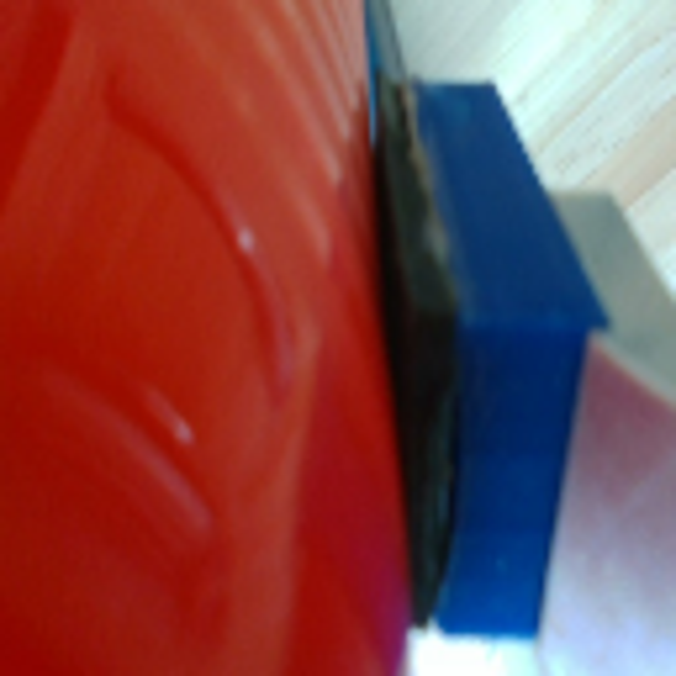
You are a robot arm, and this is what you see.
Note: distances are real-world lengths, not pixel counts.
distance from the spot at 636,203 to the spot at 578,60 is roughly 9.3 cm
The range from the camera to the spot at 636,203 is 45.0 cm.
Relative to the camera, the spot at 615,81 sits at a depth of 41.1 cm.
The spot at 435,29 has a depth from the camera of 39.3 cm.
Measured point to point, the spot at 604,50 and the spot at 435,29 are 10.5 cm apart.
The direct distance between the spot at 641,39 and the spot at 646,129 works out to 4.6 cm.
